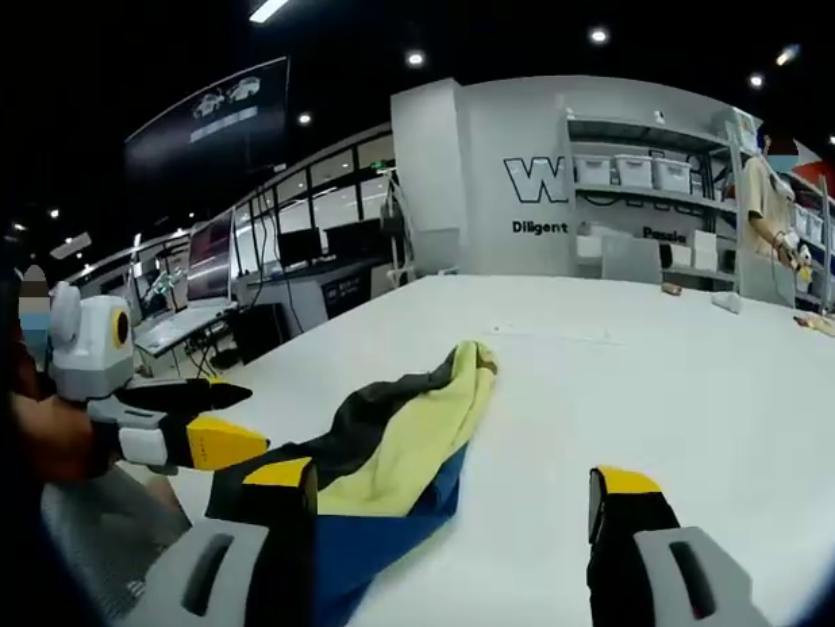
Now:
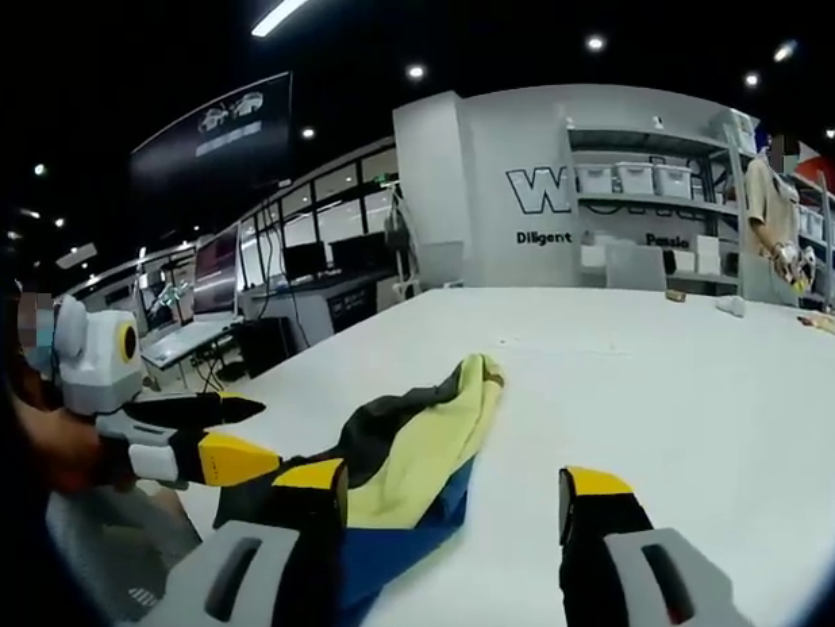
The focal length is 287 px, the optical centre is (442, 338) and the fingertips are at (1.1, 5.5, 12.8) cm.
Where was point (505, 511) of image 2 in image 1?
[499, 500]
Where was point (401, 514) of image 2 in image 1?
[393, 501]
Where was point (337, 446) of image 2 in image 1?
[329, 432]
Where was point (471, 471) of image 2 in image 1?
[463, 459]
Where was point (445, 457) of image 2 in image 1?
[437, 444]
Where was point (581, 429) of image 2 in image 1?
[577, 418]
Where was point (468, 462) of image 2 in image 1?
[460, 450]
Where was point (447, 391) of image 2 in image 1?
[440, 377]
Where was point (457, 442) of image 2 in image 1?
[450, 429]
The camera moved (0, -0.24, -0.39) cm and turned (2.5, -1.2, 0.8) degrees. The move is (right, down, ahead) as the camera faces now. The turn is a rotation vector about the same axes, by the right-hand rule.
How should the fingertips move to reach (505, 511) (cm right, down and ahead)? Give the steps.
Match in image 1: (499, 500)
Lens distortion: too large to triangulate
Depth ≈ 21.3 cm
Right of the camera ≈ 5.5 cm
Down from the camera ≈ 15.1 cm
From the fingertips = (right, down, depth) − fingertips = (5.5, 15.1, 21.3) − (1.1, 5.5, 12.8) = (4.4, 9.6, 8.5) cm
Between the fingers? no
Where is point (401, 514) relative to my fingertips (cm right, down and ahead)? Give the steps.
Match in image 1: (393, 501)
Lens distortion: too large to triangulate
Depth ≈ 19.0 cm
Right of the camera ≈ -3.2 cm
Down from the camera ≈ 13.6 cm
From the fingertips = (right, down, depth) − fingertips = (-3.2, 13.6, 19.0) − (1.1, 5.5, 12.8) = (-4.3, 8.1, 6.2) cm
Between the fingers? no
